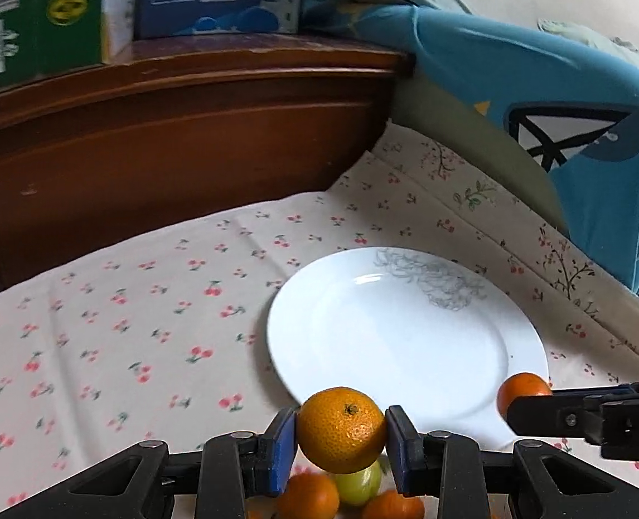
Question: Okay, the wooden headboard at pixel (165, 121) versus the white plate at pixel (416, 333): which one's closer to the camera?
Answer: the white plate

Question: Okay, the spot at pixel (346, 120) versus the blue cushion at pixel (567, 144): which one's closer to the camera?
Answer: the blue cushion at pixel (567, 144)

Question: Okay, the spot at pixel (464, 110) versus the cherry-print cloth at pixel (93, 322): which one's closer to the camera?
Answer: the cherry-print cloth at pixel (93, 322)

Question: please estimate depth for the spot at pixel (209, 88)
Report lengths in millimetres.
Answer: 353 millimetres

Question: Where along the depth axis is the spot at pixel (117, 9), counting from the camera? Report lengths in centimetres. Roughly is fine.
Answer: 33 centimetres

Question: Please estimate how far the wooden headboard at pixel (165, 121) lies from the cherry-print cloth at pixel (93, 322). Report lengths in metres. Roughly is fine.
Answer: 0.19 metres

